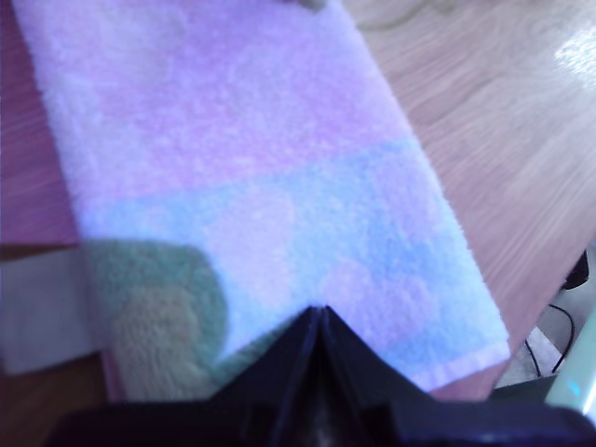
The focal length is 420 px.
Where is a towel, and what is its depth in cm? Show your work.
Location: (253, 183)
Opposite edges: (79, 230), (419, 145)
Apparent span = sqrt((419 - 79)^2 + (230 - 145)^2) = 350 px
True span ≈ 12.6 cm
Depth = focal length * true span / apparent span = 420 * 12.6 / 350 = 15.1 cm
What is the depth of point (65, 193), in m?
0.127
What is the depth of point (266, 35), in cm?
16.9
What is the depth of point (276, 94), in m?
0.159
